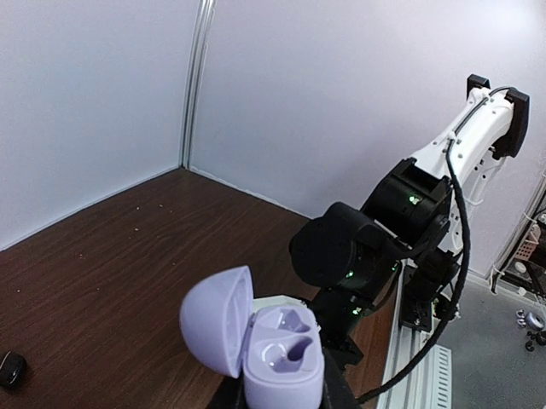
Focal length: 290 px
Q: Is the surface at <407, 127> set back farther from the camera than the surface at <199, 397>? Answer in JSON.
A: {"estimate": true}
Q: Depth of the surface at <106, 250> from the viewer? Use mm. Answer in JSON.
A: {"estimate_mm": 480}
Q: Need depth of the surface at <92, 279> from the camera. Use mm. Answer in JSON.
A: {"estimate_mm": 411}
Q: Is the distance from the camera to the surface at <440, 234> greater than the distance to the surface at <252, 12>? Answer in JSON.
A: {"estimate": false}
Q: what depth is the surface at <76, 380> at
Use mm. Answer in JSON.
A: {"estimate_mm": 261}
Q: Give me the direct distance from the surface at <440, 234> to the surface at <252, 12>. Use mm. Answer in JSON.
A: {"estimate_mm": 742}
